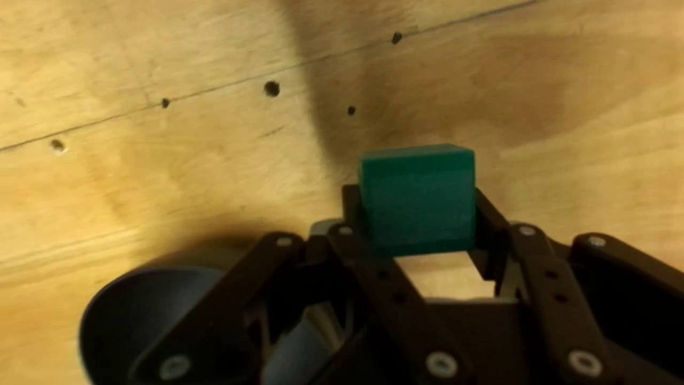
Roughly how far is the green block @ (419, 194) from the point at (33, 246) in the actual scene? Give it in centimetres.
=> The distance is about 33.0 cm.
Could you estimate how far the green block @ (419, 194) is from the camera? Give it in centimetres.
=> It's 14.3 cm away.
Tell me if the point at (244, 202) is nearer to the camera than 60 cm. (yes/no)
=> yes
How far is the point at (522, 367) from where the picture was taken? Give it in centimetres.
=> It's about 7.7 cm away.
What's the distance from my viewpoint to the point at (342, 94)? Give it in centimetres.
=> Estimated at 23.9 cm.
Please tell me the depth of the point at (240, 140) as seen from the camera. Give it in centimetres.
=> Estimated at 25.9 cm.
